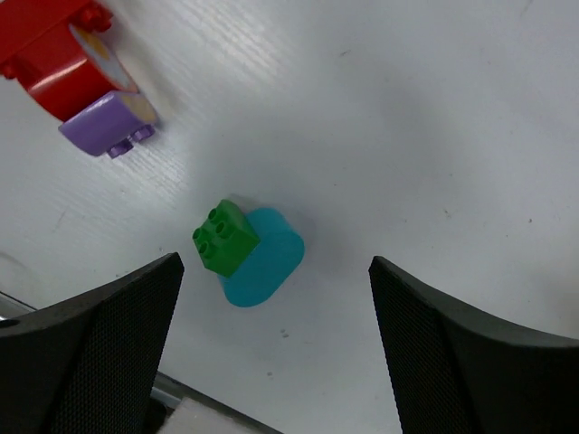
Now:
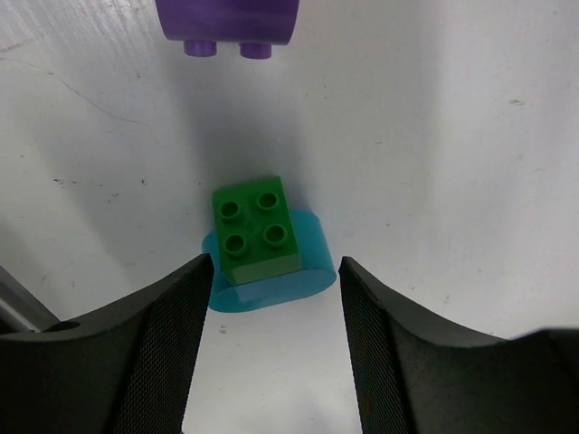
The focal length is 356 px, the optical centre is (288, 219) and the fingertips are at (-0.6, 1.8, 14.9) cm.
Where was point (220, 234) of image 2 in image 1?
[199, 247]
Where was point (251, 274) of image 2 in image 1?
[228, 262]
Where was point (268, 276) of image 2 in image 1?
[241, 256]
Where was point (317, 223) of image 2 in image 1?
[274, 212]
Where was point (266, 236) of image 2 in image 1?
[215, 232]
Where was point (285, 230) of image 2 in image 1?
[224, 221]
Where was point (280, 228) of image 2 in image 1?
[222, 222]
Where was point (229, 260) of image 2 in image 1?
[207, 260]
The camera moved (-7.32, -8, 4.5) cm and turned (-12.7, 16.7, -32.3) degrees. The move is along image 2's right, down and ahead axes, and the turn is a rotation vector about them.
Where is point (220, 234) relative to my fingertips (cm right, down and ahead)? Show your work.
In image 1: (199, 247)
Lens distortion: small
With the camera's turn undone = (199, 247) rotated by (12.7, -16.7, 32.3) degrees = (100, 78)
Disparity in y = 78 - 234 = -156 px
Pixels from centre = 78 - 219 = -141 px
Depth = (focal length × move down - pixels from centre × move ahead) / disparity = (356 × (-8) - (-141) × 4.5) / (-156) = (-2848 - (-634.5)) / (-156) = -2213.5 / (-156) = 14.2 cm
Right of the camera = (x - centre x) × depth / focal length = (220 - 288) × 14.2 / 356 = -2.7 cm
Down from the camera = (y - centre y) × depth / focal length = (234 - 219) × 14.2 / 356 = 0.6 cm
From the fingertips = (right, down, depth) - fingertips = (-2.7, 0.6, 14.2) - (-0.6, 1.8, 14.9) = (-2.1, -1.2, -0.7) cm
Would closing now pinch that exact spot? maybe
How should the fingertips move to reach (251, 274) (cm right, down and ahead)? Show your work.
In image 1: (228, 262)
Lens distortion: small
With the camera's turn undone = (228, 262) rotated by (12.7, -16.7, 32.3) degrees = (124, 112)
Disparity in y = 112 - 274 = -162 px
Pixels from centre = 112 - 219 = -107 px
Depth = (focal length × move down - pixels from centre × move ahead) / disparity = (356 × (-8) - (-107) × 4.5) / (-162) = (-2848 - (-481.5)) / (-162) = -2366.5 / (-162) = 14.6 cm
Right of the camera = (x - centre x) × depth / focal length = (251 - 288) × 14.6 / 356 = -1.5 cm
Down from the camera = (y - centre y) × depth / focal length = (274 - 219) × 14.6 / 356 = 2.3 cm
From the fingertips = (right, down, depth) - fingertips = (-1.5, 2.3, 14.6) - (-0.6, 1.8, 14.9) = (-0.9, 0.5, -0.3) cm
Would closing now pinch that exact spot? yes
